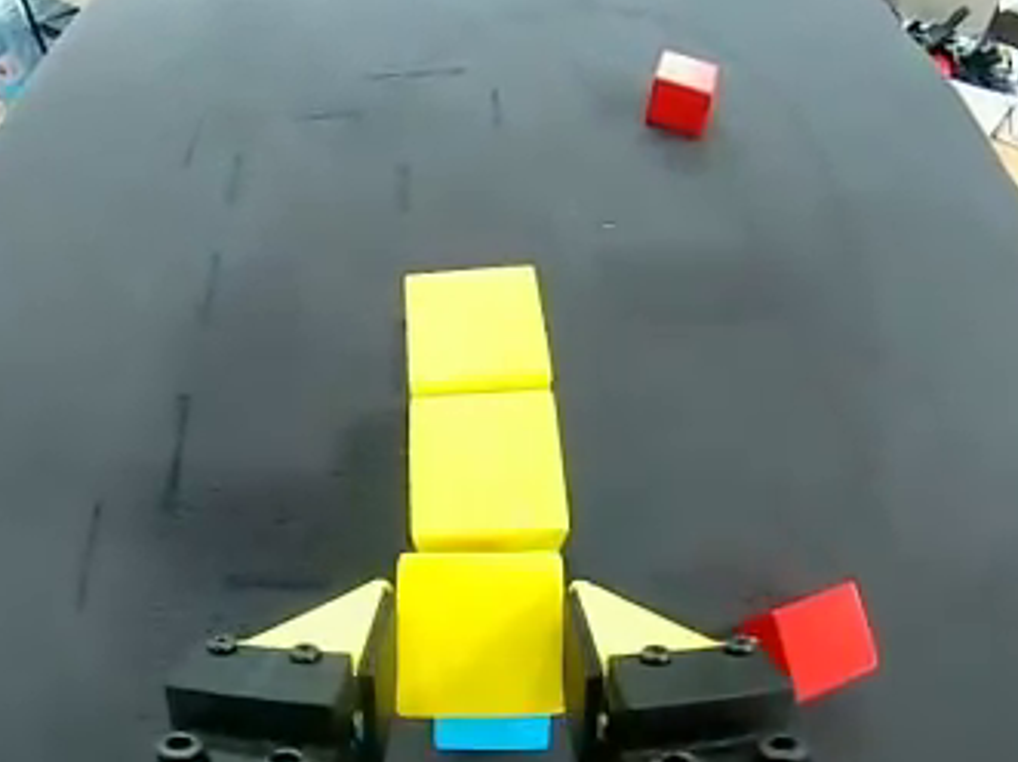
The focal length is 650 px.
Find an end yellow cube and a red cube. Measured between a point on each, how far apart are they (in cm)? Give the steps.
End yellow cube: at (472, 318), depth ≈ 14.3 cm
Red cube: at (813, 637), depth ≈ 15.7 cm
Difference across the image ≈ 13.5 cm
Depth difference = 15.7 − 14.3 = 1.4 cm
Straight-line distance = √(difference across the image² + depth difference²) = √(13.5² + 1.4²) = 13.6 cm
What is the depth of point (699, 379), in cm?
23.6
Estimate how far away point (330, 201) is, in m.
0.288
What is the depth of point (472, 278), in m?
0.149
